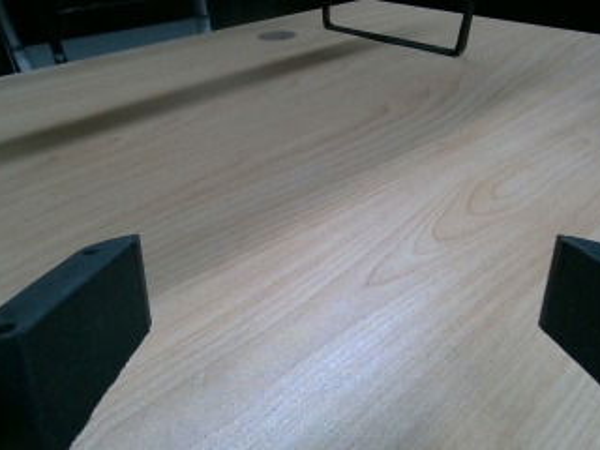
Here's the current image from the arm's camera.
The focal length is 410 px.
From the camera's point of view, how much farther is point (297,60) than point (124,171) (millimetres)? No need to be exact. Use a full sentence.
Answer:
How much farther point (297,60) is than point (124,171) from the camera: 143 mm.
please estimate depth for point (576,124)
Use millimetres. No need to be exact. Use a full sentence.
Answer:
Relative to the camera, point (576,124) sits at a depth of 247 mm.
depth of point (398,420)
Use millimetres. No need to be exact. Use a full sentence.
Answer:
The camera is separated from point (398,420) by 105 mm.
Give the depth of point (244,402) relative to the camera. Use millimetres. No need to be exact. Use a full sentence.
Answer:
The scene depth at point (244,402) is 113 mm.
